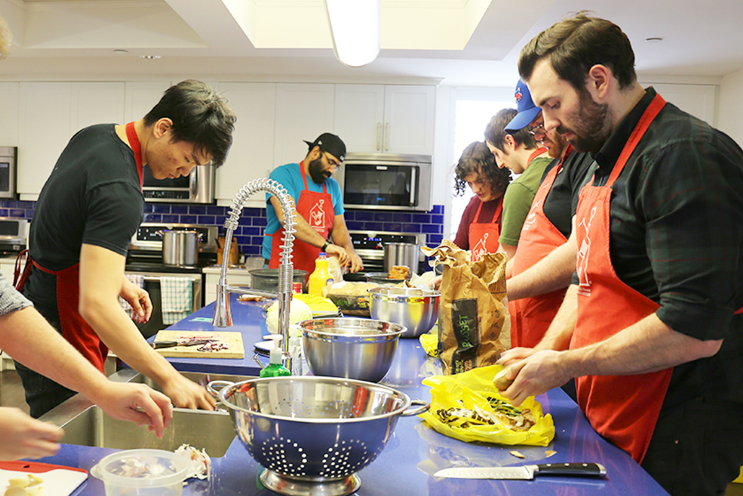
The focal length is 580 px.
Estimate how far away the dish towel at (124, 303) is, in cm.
447.3
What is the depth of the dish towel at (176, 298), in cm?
449.6
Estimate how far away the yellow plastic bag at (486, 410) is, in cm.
120.3
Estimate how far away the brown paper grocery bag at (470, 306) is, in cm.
142.6
